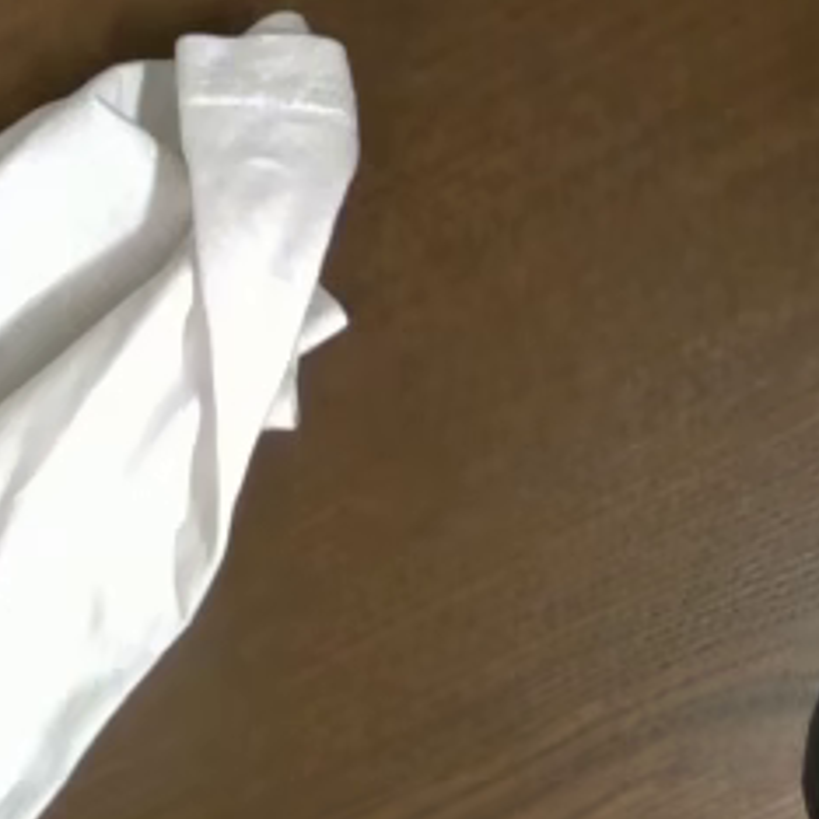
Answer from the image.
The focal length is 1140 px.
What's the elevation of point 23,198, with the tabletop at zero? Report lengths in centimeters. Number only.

2.8

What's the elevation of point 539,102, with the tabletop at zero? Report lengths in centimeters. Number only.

0.0

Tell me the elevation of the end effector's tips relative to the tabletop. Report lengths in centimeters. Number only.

22.6

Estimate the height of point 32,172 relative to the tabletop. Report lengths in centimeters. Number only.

3.0

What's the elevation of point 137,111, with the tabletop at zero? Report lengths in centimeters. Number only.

2.7

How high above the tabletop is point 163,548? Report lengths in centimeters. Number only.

2.5

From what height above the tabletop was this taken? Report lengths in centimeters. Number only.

32.3

